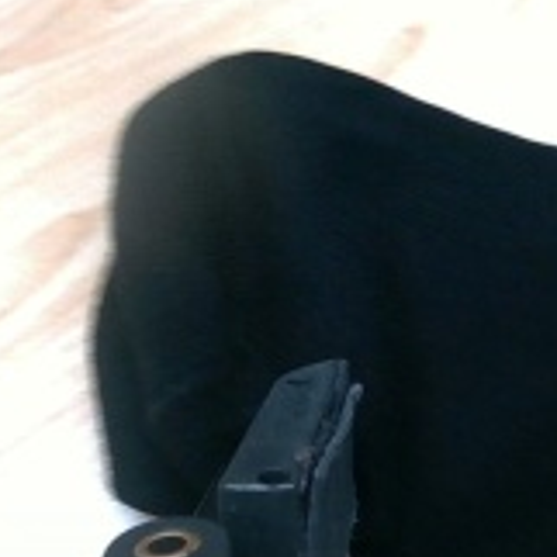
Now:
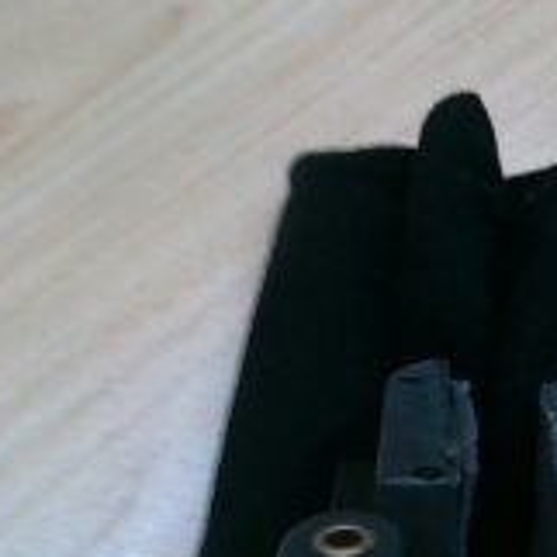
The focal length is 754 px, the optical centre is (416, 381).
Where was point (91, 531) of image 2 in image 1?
out of view
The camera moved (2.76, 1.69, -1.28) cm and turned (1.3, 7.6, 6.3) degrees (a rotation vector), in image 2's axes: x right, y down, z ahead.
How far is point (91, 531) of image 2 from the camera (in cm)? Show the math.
Same point in image 1: out of view, so can't triangulate
Estimated depth ≈ 12.5 cm
